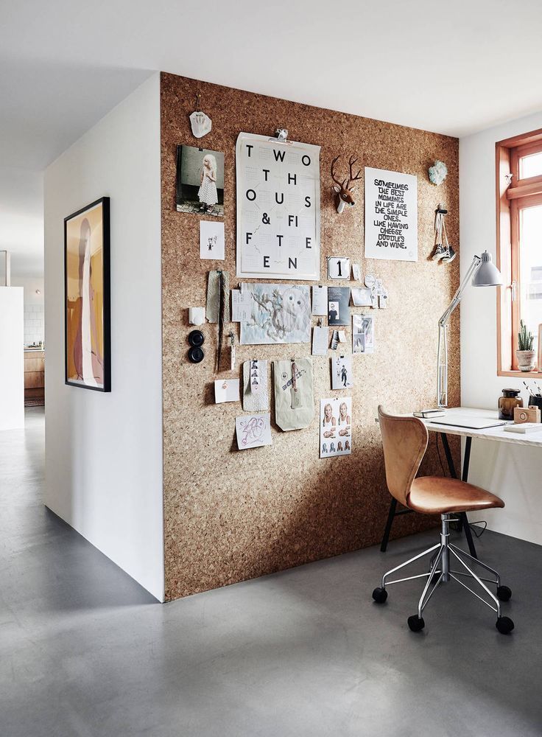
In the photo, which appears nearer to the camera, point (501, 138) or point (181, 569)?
point (181, 569)

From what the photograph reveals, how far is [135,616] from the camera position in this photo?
9.20ft

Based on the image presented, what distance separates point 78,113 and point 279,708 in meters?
3.14

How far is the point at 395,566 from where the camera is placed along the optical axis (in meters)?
3.34

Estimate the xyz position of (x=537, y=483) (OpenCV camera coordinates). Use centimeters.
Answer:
(161, 69, 364)

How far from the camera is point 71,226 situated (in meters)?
3.93

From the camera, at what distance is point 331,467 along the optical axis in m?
3.50

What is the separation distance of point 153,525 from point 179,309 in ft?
3.55

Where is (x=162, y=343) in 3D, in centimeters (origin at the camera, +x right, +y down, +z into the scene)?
(-52, -12, 290)

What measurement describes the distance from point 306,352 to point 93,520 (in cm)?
170

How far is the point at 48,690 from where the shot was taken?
223cm

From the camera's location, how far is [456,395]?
4.14 m

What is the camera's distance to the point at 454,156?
4047 millimetres

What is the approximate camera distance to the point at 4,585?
318 cm

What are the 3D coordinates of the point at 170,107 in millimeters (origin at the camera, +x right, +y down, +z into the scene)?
(-482, -1248, 2893)

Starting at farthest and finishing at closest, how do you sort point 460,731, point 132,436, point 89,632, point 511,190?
point 511,190, point 132,436, point 89,632, point 460,731

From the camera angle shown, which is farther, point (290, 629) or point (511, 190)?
point (511, 190)

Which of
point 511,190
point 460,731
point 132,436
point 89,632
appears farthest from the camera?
point 511,190

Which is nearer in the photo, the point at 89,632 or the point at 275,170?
the point at 89,632

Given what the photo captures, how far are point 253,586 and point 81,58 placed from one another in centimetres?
266

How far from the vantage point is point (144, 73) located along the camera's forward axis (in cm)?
288

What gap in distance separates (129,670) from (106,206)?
7.78 ft

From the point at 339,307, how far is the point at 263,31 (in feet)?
4.98
